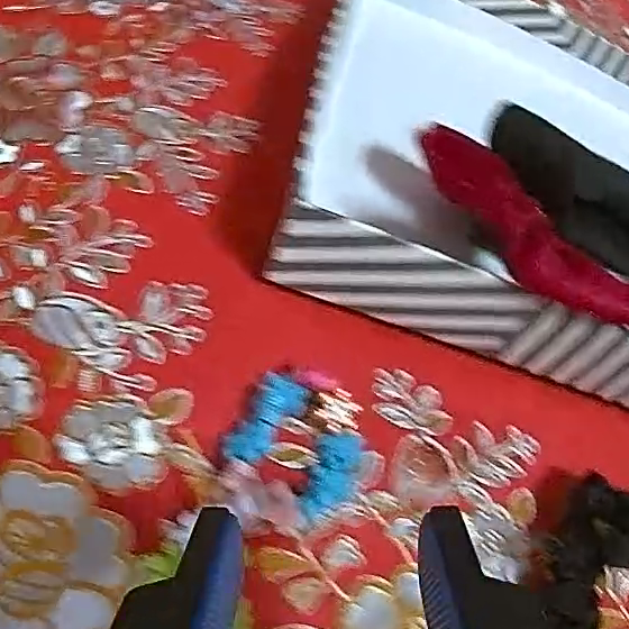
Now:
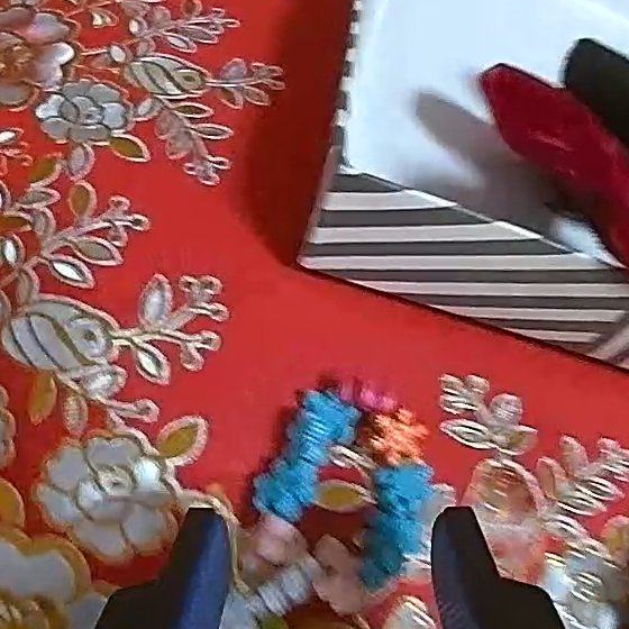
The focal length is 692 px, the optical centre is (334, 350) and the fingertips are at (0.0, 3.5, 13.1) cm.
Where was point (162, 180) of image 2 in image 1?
[159, 208]
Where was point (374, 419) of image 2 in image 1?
[319, 396]
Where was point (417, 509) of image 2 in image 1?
[351, 468]
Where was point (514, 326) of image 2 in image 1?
[437, 333]
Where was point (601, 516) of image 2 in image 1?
[506, 487]
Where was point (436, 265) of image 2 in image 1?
[373, 281]
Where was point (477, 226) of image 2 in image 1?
[408, 251]
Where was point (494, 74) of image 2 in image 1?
[432, 132]
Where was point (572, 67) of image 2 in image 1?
[499, 126]
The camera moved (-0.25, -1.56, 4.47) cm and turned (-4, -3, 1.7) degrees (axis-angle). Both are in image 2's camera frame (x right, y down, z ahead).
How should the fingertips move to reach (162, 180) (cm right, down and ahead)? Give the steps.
Match in image 1: (159, 208)
Lens distortion: small
Without the rotation = (159, 208) rotated by (4, 3, -1.7) degrees = (190, 164)
Disparity in x = 190 − 162 = 28 px
Pixels from centre = 190 − 334 = -144 px
Depth = (focal length × move right − pixels from centre × move ahead) / disparity = (692 × (-0.25) − (-144) × 4.47) / 28 = (-173 − (-643.68)) / 28 = 470.68 / 28 = 16.8 cm
Right of the camera ≈ -4.4 cm
Down from the camera ≈ -4.3 cm
Offset = (right, down, depth) − fingertips = (-4.4, -4.3, 16.8) − (0.0, 3.5, 13.1) = (-4.4, -7.8, 3.7) cm
Would the fingertips close on that exact spot? no
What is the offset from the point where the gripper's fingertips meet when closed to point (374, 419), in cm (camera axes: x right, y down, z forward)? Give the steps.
Match in image 1: (319, 396)
Lens distortion: small
Without the rotation = (319, 396) rotated by (4, 3, -1.7) degrees = (356, 348)
Disparity in y = 348 − 419 = -71 px
Pixels from centre = 348 − 350 = -2 px
Depth = (focal length × move down − pixels from centre × move ahead) / disparity = (692 × (-1.56) − (-2) × 4.47) / (-71) = (-1079.52 − (-8.94)) / (-71) = -1070.58 / (-71) = 15.1 cm
Right of the camera = (x − centre x) × depth / focal length = (374 − 334) × 15.1 / 692 = 0.9 cm
Down from the camera = (y − centre y) × depth / focal length = (419 − 350) × 15.1 / 692 = 1.5 cm
Offset = (right, down, depth) − fingertips = (0.9, 1.5, 15.1) − (0.0, 3.5, 13.1) = (0.9, -2.0, 2.0) cm
Would the fingertips close on that exact spot? no
